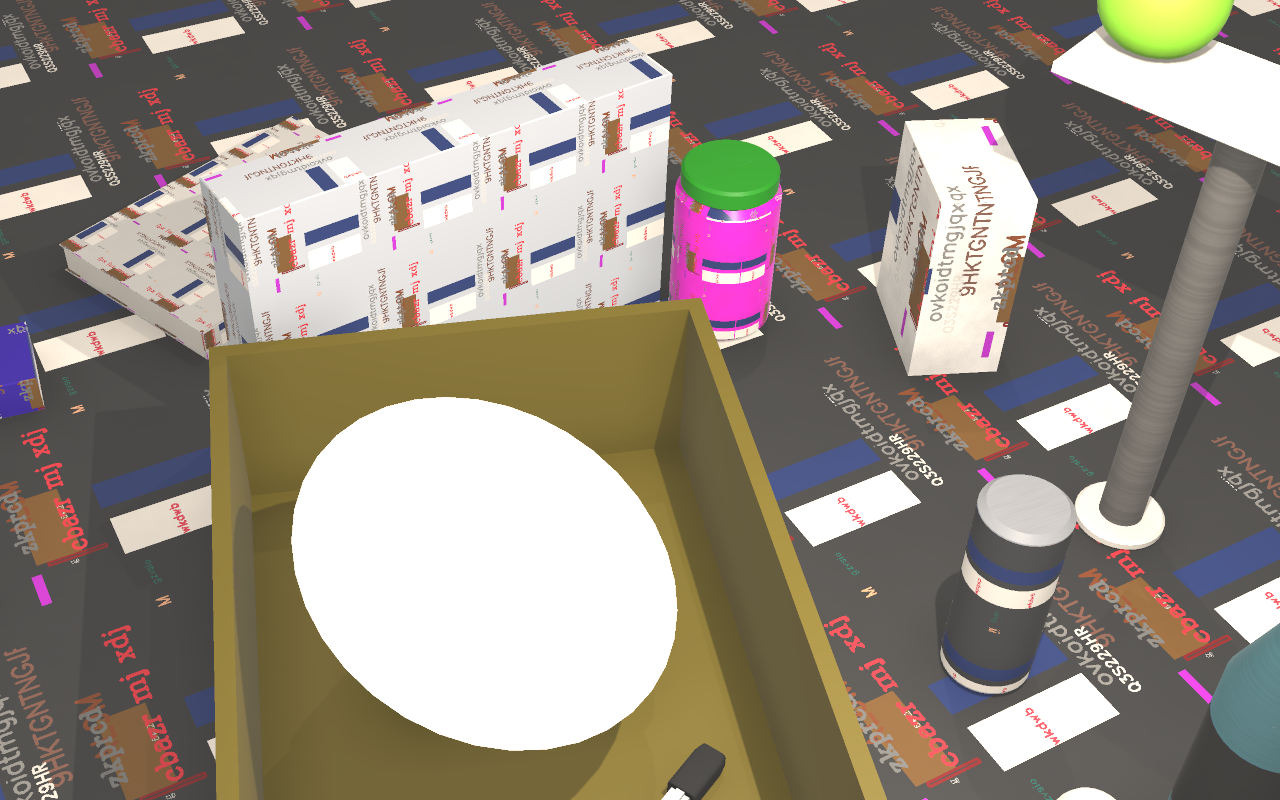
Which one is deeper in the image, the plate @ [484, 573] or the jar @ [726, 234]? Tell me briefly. The more distant is the jar.
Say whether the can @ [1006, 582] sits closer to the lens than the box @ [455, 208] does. yes
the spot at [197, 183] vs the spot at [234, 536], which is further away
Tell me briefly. The farther one is the spot at [197, 183].
